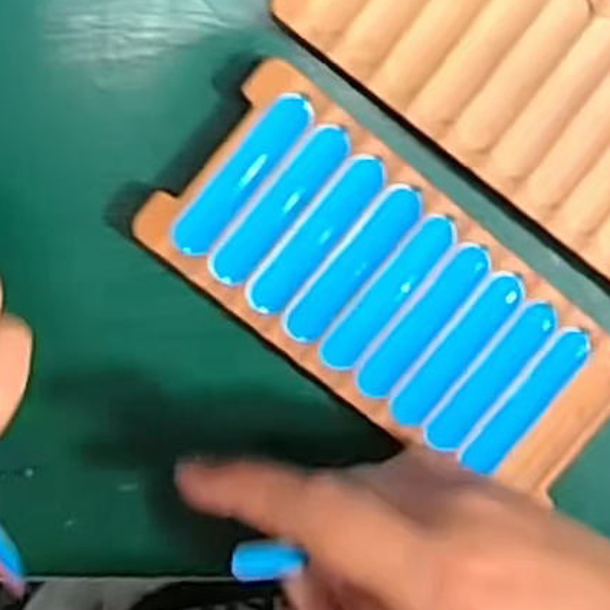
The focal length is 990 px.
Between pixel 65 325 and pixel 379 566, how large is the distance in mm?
145

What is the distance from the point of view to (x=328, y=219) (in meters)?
0.33

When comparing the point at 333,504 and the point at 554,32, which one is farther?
the point at 554,32

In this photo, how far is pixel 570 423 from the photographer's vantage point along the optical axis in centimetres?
35.5

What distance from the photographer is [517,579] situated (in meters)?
0.27

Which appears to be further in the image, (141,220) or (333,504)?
(141,220)

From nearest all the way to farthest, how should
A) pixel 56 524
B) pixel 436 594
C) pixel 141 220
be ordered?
pixel 436 594 < pixel 141 220 < pixel 56 524

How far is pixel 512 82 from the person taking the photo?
1.065 ft

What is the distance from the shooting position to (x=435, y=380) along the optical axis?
1.135 feet

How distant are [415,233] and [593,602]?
126mm

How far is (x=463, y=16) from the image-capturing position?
318mm

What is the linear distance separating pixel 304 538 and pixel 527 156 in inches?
5.78

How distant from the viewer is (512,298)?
341 millimetres

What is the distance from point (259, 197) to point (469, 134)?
0.241ft

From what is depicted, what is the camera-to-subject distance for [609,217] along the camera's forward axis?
13.30 inches

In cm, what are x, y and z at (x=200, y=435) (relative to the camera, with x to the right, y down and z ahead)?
(-3.7, 4.5, 35.8)

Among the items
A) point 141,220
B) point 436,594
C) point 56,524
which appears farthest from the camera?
point 56,524

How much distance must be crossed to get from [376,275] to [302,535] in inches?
3.88

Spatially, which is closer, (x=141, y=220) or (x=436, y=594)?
(x=436, y=594)

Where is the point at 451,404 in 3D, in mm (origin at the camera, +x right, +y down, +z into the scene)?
(51, 34, 348)

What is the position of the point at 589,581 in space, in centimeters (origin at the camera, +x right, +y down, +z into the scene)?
(7.4, 7.2, 26.8)

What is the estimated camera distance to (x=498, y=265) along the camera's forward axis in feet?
1.11

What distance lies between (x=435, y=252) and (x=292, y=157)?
2.29 inches
